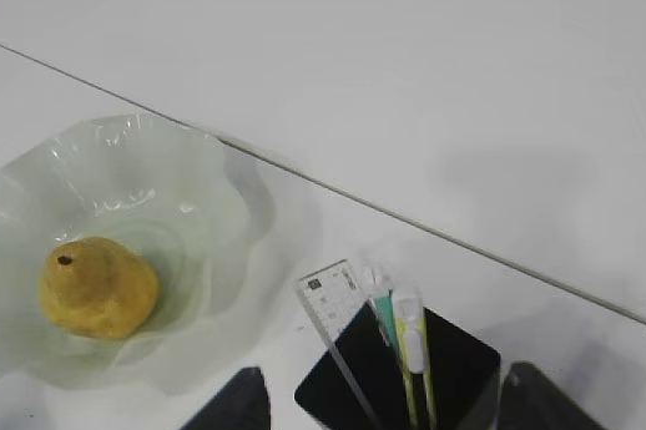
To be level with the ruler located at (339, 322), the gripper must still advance 15.9 centimetres.
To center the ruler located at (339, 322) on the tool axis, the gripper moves 1.7 centimetres left and 8.1 centimetres down.
